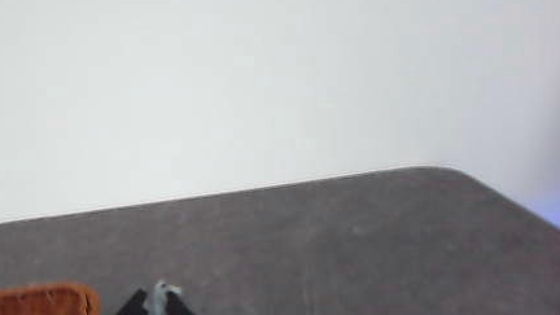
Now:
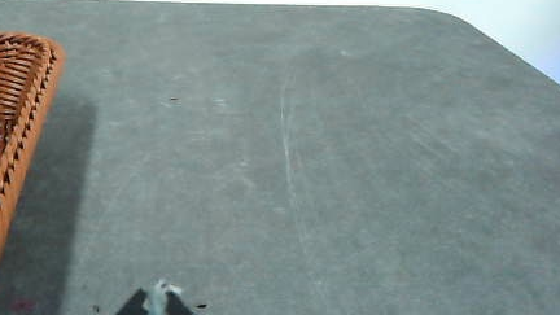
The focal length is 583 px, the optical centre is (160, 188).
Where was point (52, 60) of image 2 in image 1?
[88, 309]
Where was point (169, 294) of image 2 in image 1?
on the gripper
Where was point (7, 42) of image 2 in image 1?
[47, 293]
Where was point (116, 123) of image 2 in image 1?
out of view
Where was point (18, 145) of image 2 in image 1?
out of view
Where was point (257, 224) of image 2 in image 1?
out of view
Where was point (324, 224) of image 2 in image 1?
out of view
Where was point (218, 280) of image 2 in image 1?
out of view
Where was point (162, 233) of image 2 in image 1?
out of view
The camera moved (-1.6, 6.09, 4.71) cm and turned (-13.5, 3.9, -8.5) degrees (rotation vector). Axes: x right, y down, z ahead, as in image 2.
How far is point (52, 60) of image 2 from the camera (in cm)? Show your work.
Match in image 1: (88, 309)
Lens distortion: small
Without the rotation = (88, 309) rotated by (13.5, -3.9, 8.5) degrees = (42, 156)
Parallax in y = 156 - 60 = 96 px
Pixels from centre = 156 - 188 = -32 px
Depth = (focal length · move down - pixels from centre · move ahead) / parallax = (583 · 6.09 - (-32) · 4.71) / 96 = (3550.47 - (-150.72)) / 96 = 3701.19 / 96 = 38.6 cm
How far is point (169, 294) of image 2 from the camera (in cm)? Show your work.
Match in image 1: it moves with the camera, so can't triangulate
Depth ≈ 12.4 cm
